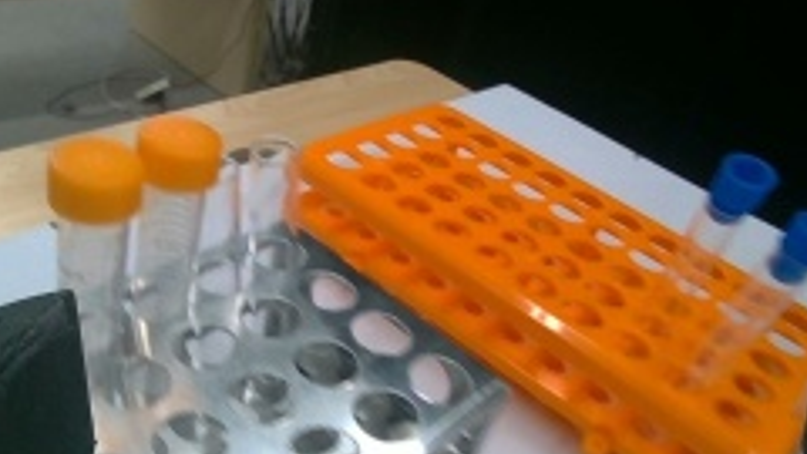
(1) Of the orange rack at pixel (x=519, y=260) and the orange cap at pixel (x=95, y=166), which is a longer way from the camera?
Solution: orange rack
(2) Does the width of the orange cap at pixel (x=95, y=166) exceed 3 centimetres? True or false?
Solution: false
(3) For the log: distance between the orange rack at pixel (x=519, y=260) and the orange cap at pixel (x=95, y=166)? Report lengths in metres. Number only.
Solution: 0.199
